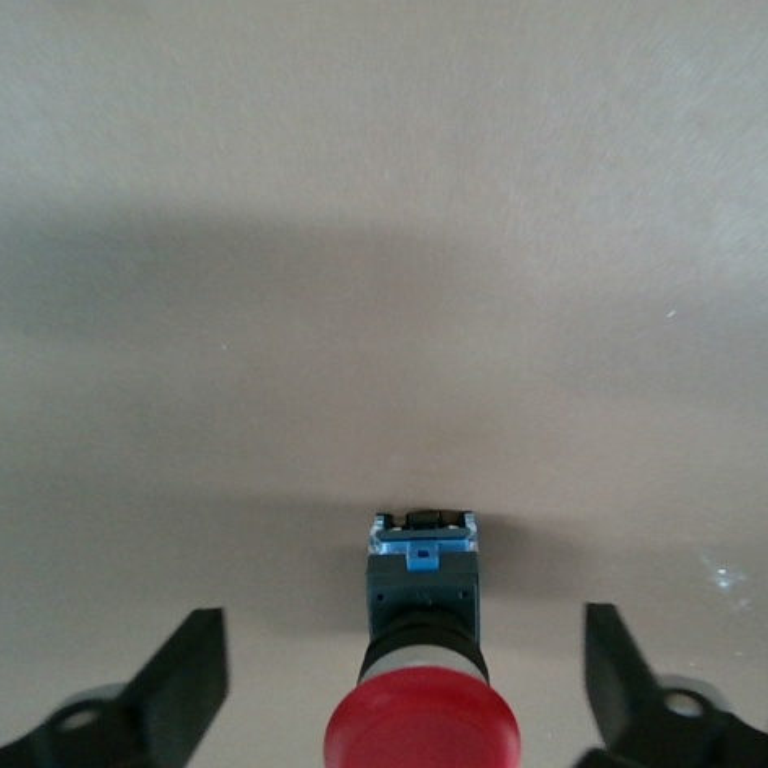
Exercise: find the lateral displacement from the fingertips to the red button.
Right by 0.4 centimetres.

